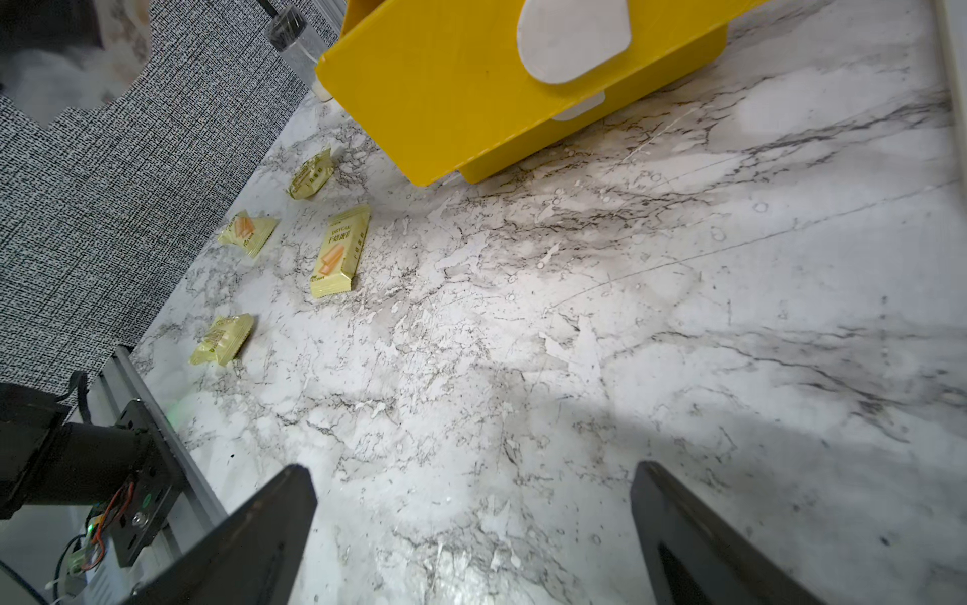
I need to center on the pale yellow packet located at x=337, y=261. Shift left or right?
left
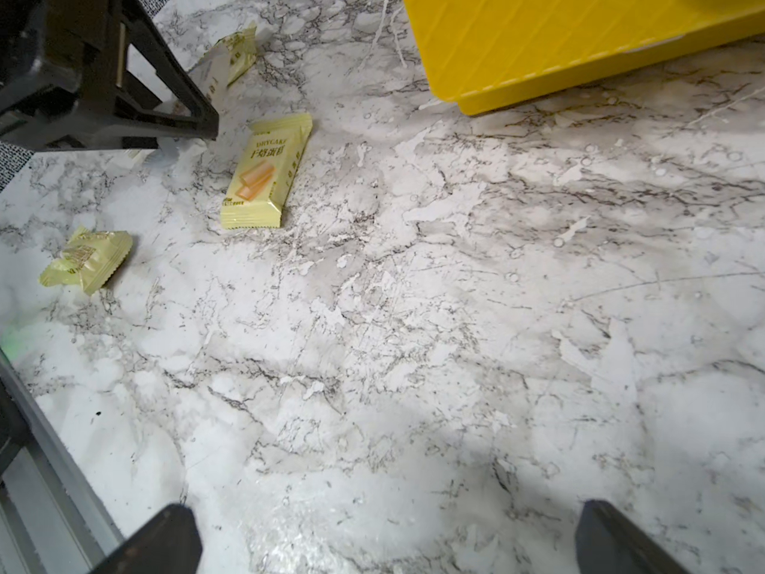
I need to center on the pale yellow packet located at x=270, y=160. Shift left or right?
left
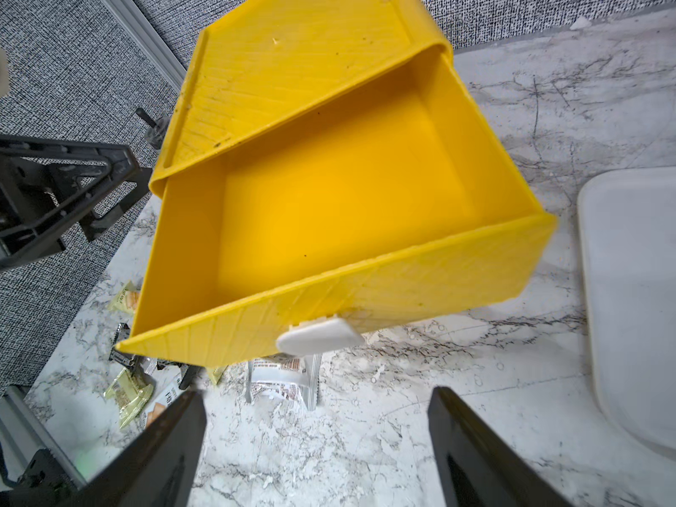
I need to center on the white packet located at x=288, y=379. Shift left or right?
left
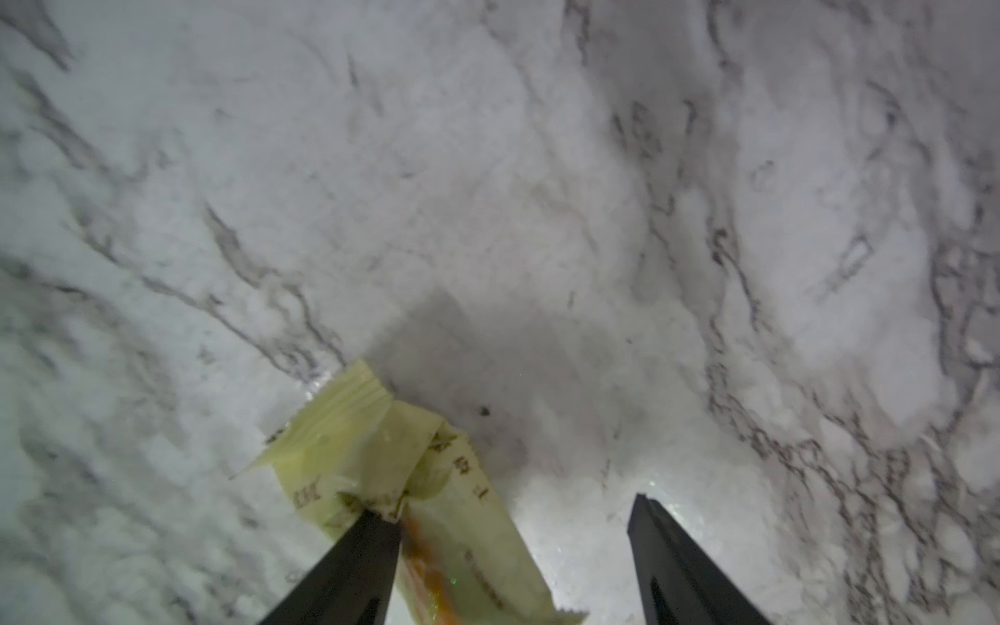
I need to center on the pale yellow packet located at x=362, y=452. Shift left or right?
left
